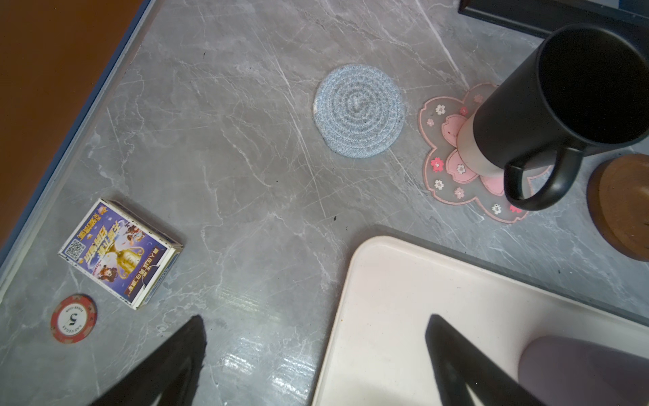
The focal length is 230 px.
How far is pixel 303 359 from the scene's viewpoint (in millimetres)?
214

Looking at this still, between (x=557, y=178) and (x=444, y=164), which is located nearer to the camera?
(x=557, y=178)

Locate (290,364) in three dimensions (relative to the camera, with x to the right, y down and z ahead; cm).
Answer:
(-2.4, 14.5, 21.3)

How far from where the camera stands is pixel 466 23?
291mm

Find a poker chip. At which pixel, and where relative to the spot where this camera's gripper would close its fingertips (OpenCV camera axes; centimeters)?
[73, 318], offset (-22.9, 5.5, 12.1)

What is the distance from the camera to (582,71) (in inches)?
7.31

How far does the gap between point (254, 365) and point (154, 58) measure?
336 millimetres

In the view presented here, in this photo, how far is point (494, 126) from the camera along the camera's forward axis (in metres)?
0.198

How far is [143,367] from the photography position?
0.068 metres

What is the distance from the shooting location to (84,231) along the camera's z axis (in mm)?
214

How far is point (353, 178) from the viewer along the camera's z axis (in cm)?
24.9

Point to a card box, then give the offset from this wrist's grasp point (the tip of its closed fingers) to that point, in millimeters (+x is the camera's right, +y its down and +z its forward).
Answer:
[121,253], offset (-180, -4, 117)

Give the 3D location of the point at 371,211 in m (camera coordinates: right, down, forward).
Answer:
(0.058, 0.013, 0.242)

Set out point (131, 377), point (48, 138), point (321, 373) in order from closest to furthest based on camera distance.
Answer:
point (131, 377)
point (321, 373)
point (48, 138)

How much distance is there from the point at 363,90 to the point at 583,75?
0.601 feet

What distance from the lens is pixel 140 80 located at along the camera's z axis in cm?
26.6

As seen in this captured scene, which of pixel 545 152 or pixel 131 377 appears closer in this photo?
pixel 131 377

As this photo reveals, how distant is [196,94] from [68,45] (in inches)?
6.51

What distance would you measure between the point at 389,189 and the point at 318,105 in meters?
0.120
